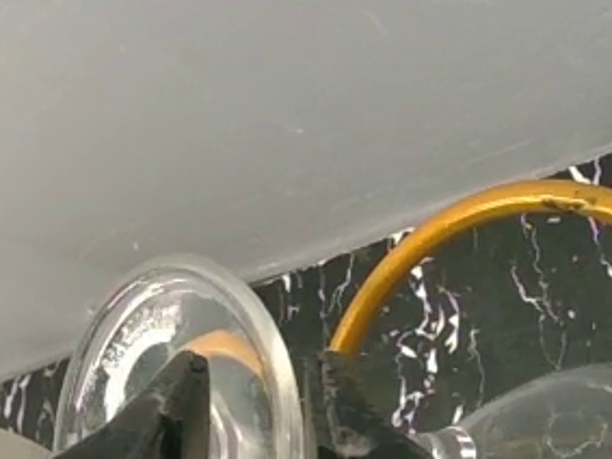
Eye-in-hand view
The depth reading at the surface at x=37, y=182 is 557 mm.
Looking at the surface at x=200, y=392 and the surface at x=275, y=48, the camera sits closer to the surface at x=200, y=392.
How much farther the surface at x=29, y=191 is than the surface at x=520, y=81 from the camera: 118 mm.
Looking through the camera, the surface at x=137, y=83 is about 455 mm away.
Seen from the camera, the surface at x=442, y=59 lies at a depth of 436 mm.
